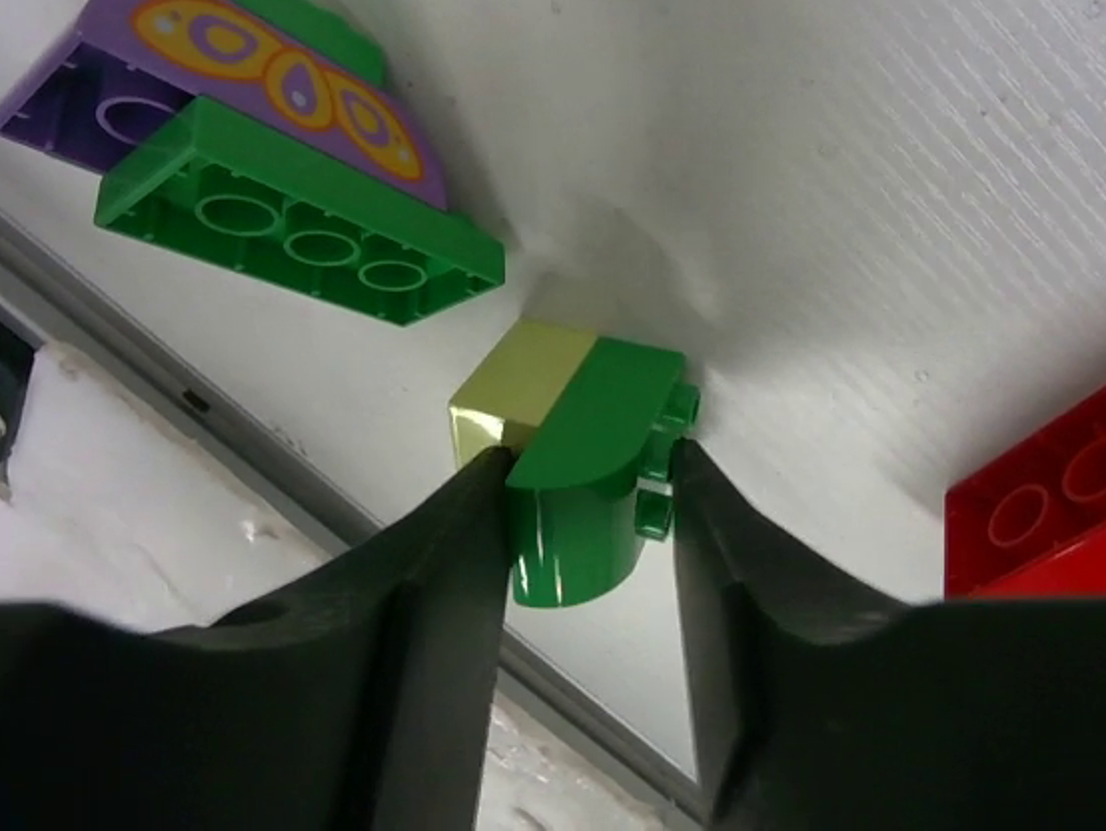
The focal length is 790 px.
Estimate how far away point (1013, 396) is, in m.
0.14
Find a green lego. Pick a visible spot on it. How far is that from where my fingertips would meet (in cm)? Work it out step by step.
Where the fingertips would meet: pixel (593, 459), depth ≈ 14.9 cm
Green lego: pixel (220, 190), depth ≈ 12.6 cm
Forward = object depth − fingertip depth = 12.6 − 14.9 = -2.3 cm
Right of the fingertips ≈ -5.9 cm
Down from the fingertips ≈ -4.6 cm
Distance = √(forward² + right² + down²) = √((-2.3)² + (-5.9)² + (-4.6)²) = 7.8 cm
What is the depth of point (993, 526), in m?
0.14
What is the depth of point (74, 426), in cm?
26.1
